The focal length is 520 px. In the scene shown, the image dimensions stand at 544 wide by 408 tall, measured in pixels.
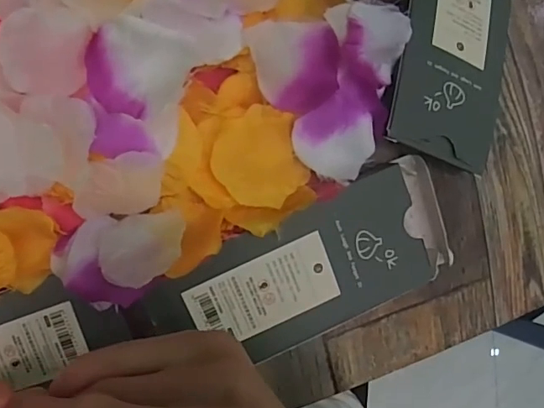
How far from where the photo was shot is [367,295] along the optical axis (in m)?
0.266

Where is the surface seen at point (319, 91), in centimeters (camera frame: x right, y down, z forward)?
(2.4, -5.4, 24.4)

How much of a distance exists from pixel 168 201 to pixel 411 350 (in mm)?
168

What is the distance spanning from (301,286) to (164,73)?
0.120 meters

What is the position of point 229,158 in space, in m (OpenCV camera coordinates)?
(-0.019, -0.021, 0.235)

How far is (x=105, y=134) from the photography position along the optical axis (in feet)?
0.692

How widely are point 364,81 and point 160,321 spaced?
0.509ft

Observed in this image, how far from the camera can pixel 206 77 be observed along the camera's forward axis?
232 millimetres

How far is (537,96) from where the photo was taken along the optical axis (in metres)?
0.302

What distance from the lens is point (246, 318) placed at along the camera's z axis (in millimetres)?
250

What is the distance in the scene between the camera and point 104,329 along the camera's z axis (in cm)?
23.4

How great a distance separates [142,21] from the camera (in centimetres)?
20.1

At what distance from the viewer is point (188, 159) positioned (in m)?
0.233

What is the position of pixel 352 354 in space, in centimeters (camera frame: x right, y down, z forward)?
(4.7, 8.3, 28.4)

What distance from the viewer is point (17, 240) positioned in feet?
0.710
